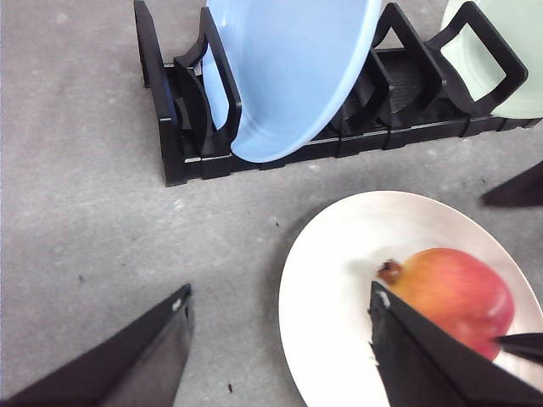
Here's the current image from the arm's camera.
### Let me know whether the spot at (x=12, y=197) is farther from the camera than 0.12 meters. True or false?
true

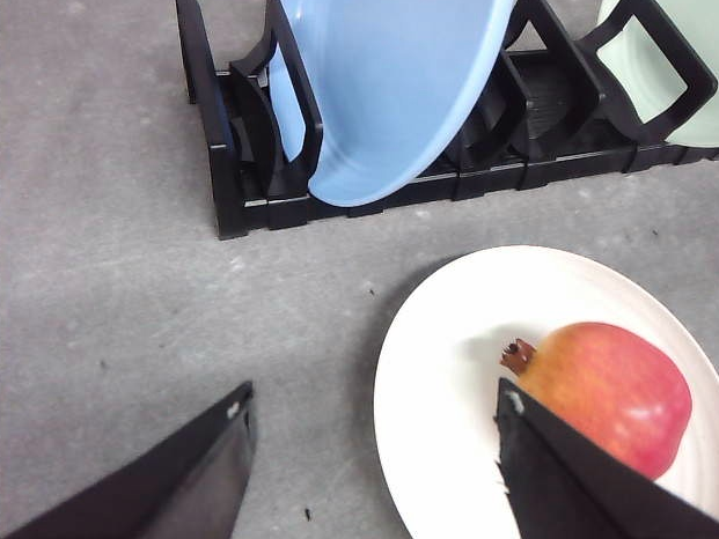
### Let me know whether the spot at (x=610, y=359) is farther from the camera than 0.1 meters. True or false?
true

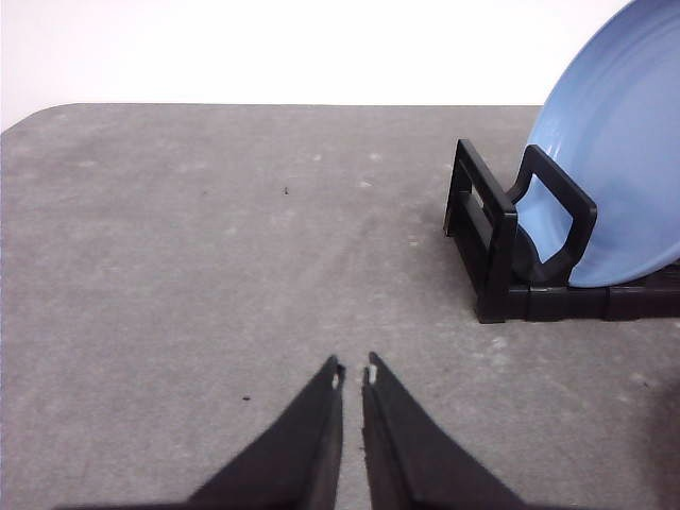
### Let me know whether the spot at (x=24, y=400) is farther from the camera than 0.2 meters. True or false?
true

